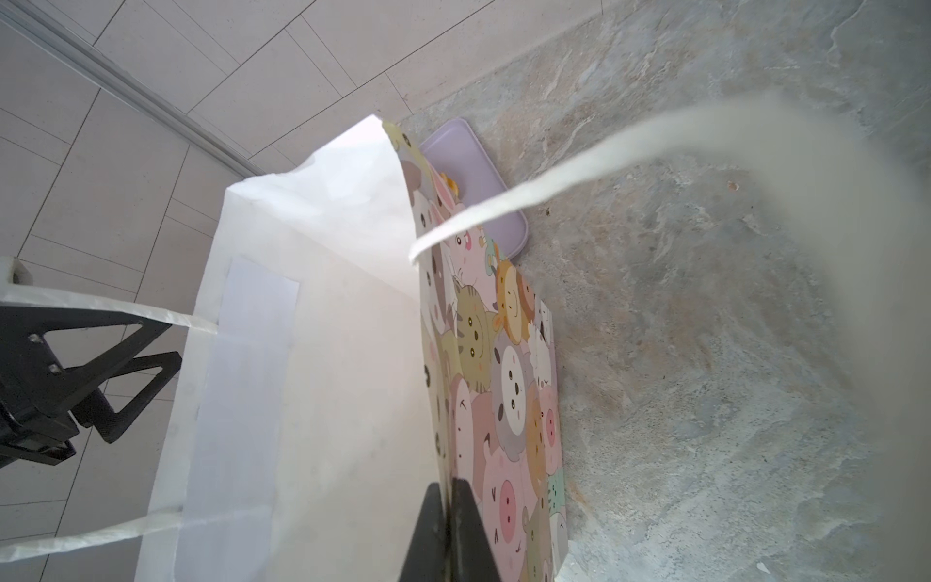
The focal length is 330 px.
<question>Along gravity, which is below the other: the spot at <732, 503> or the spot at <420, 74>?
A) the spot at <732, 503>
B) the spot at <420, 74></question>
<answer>A) the spot at <732, 503></answer>
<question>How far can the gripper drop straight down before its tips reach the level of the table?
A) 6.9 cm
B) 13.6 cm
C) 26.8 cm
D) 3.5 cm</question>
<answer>C) 26.8 cm</answer>
